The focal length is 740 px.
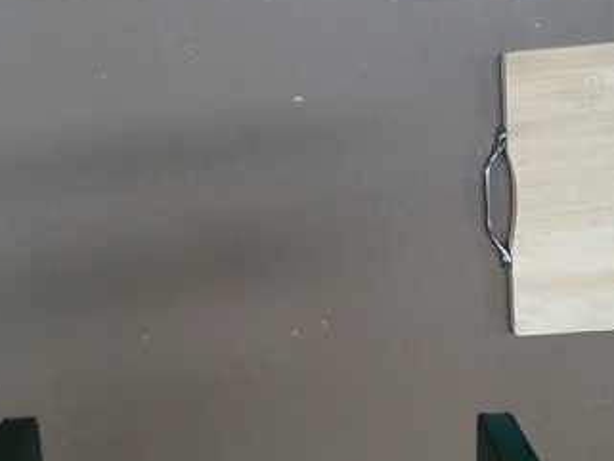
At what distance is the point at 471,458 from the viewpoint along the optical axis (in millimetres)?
674

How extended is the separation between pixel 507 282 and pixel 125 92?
0.353 meters

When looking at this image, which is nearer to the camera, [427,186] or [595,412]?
[427,186]

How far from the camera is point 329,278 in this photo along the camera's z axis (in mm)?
632

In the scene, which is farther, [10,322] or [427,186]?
[10,322]

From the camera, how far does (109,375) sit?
667mm

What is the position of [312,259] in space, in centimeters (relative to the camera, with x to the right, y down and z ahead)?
(0.5, 2.3, 62.8)

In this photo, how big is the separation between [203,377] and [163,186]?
0.174 m

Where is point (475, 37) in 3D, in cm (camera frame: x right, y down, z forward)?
(13.2, -15.2, 57.0)

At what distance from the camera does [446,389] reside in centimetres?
65.6

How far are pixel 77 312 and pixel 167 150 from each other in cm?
16.7

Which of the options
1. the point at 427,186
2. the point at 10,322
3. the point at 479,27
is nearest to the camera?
the point at 479,27

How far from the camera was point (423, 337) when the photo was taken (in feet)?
2.111

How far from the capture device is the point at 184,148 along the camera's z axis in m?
0.605

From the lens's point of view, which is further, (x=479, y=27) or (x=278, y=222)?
(x=278, y=222)

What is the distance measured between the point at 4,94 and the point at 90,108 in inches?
2.84

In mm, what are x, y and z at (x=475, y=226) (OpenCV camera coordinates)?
(139, -4, 613)

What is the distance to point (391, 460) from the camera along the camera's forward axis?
0.678 metres

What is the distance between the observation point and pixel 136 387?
66.9cm

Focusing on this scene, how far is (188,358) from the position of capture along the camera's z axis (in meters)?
0.659

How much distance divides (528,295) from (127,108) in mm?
365

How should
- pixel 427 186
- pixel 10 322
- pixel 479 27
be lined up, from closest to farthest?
pixel 479 27
pixel 427 186
pixel 10 322

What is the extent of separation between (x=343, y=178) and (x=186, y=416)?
257 mm
